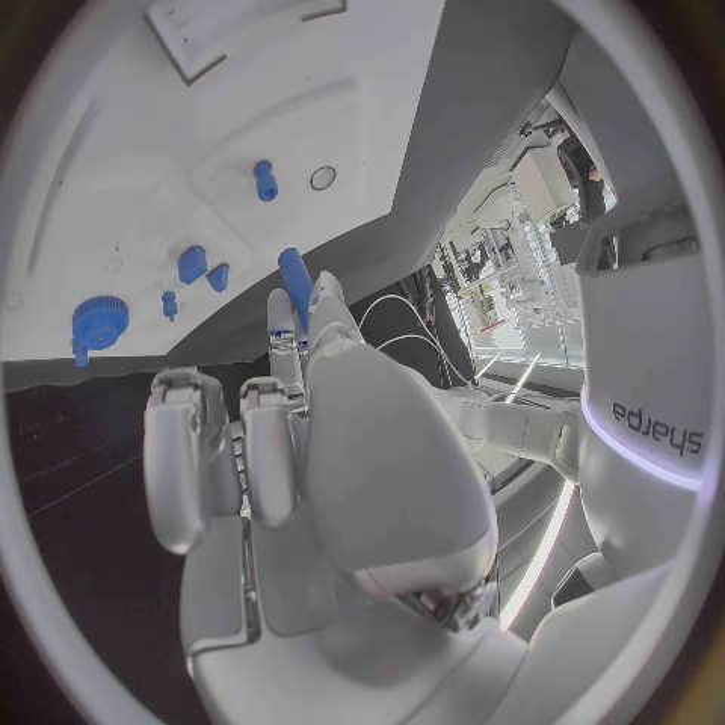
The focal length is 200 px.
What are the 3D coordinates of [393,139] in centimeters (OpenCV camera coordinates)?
(3.2, -15.3, 13.3)

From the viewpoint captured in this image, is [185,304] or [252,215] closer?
[252,215]

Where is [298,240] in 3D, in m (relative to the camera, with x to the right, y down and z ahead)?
(-0.066, -0.110, 0.210)

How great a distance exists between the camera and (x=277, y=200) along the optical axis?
0.137m

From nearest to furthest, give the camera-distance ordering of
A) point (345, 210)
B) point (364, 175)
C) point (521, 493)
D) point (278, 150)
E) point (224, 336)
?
point (278, 150) < point (364, 175) < point (345, 210) < point (224, 336) < point (521, 493)

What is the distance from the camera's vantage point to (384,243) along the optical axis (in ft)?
1.111

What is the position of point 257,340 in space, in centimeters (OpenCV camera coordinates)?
(-25.4, -4.3, 48.6)

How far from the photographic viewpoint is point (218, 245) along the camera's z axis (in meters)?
0.140

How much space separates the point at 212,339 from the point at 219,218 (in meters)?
0.262

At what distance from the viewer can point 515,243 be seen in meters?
2.088

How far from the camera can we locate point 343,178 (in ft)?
0.506

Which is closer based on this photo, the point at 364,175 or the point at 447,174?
the point at 364,175

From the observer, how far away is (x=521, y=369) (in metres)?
3.271

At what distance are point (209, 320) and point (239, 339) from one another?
0.150 meters

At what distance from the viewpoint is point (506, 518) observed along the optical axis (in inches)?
80.00

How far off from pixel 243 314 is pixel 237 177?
0.805 ft

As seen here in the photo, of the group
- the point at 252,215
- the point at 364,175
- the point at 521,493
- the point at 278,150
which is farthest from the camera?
the point at 521,493

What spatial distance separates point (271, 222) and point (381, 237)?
0.207 metres

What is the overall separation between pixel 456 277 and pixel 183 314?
10.711 ft

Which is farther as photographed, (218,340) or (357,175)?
(218,340)

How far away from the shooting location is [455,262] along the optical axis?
2706mm

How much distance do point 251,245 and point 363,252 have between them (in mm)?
212

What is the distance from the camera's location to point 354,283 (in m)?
0.469
